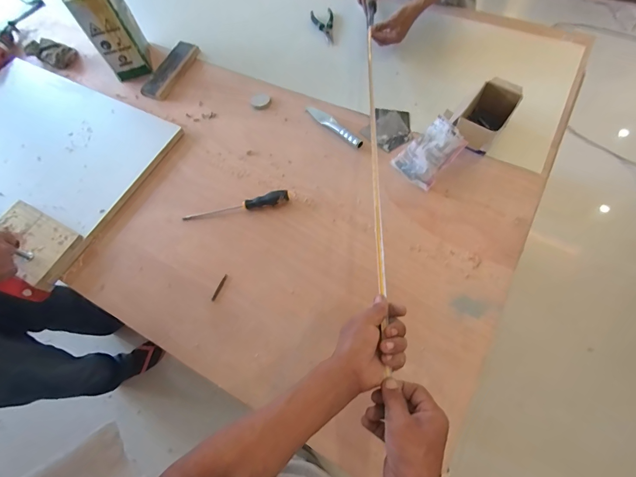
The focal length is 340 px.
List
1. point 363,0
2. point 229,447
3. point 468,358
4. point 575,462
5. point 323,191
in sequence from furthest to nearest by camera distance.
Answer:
point 575,462
point 363,0
point 323,191
point 468,358
point 229,447

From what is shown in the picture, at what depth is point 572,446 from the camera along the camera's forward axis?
1.340 m

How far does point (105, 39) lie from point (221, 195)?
0.545 m

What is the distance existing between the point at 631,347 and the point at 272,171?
1.586 m

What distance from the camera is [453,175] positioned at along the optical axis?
77.8 centimetres

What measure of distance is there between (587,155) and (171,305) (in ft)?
6.651

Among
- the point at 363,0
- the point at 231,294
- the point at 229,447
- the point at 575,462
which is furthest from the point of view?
the point at 575,462

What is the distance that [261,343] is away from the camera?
0.655 meters

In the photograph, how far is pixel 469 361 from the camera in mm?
603

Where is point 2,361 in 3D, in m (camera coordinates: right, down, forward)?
(-0.710, 0.276, 0.759)

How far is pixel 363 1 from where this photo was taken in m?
0.931

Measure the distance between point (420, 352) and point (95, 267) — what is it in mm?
714

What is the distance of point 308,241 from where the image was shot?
2.426 ft

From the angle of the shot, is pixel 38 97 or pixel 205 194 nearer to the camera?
pixel 205 194

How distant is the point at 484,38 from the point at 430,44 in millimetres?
149

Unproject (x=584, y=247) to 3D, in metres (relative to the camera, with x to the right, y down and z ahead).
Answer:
(1.317, 0.046, 1.670)

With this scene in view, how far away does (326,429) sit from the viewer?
22.46 inches

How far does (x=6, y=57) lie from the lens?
1.079 m

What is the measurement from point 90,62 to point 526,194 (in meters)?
1.283

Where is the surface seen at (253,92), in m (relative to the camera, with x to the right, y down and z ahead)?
(-0.177, -0.401, 0.926)

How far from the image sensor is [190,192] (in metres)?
0.821

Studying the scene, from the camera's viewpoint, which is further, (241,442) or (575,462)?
(575,462)

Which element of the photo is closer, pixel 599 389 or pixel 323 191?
pixel 323 191
